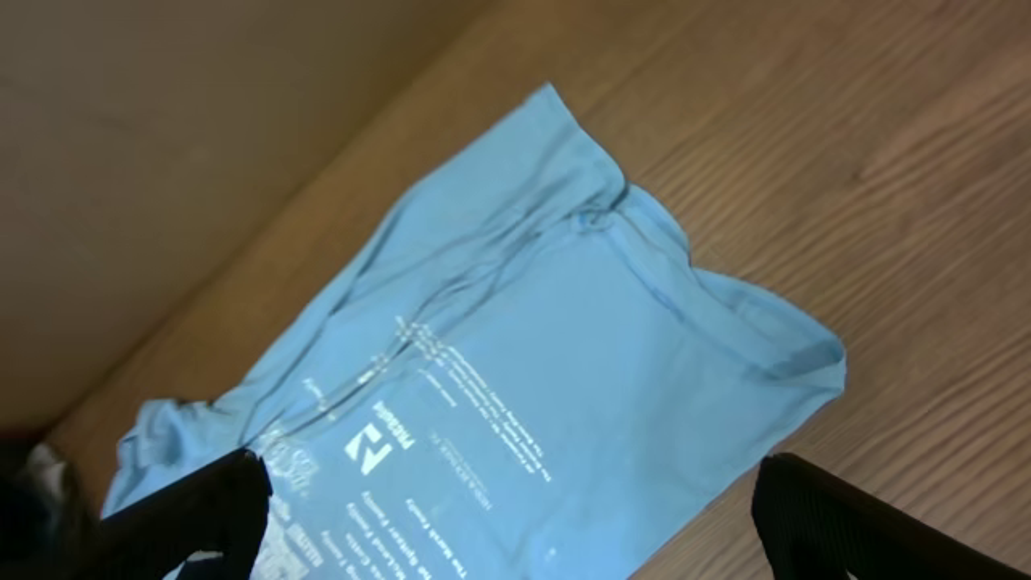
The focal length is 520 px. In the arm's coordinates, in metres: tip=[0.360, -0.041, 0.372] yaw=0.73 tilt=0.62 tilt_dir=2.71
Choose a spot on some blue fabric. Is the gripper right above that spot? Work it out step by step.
Blue fabric: at (527, 385)
Where the gripper would land: (631, 386)
Error right in the image ~ -0.096 m
Error up in the image ~ -0.002 m
Image right, in the arm's axes = (cos(yaw), sin(yaw)) = (cos(0.73), sin(0.73)) = (0.745, 0.667)
Image up, in the arm's axes = (-sin(yaw), cos(yaw)) = (-0.667, 0.745)
Move = error right * image right + error up * image up = -0.096 * (0.745, 0.667) + (-0.002) * (-0.667, 0.745) = (-0.070, -0.066) m
New position = tip + move = (0.360, -0.041) + (-0.070, -0.066) = (0.290, -0.107) m
Distance to move = sqrt((-0.070)**2 + (-0.066)**2) = 0.096 m
Lined up (within 0.02 m)? 0.096 >= 0.02, so no
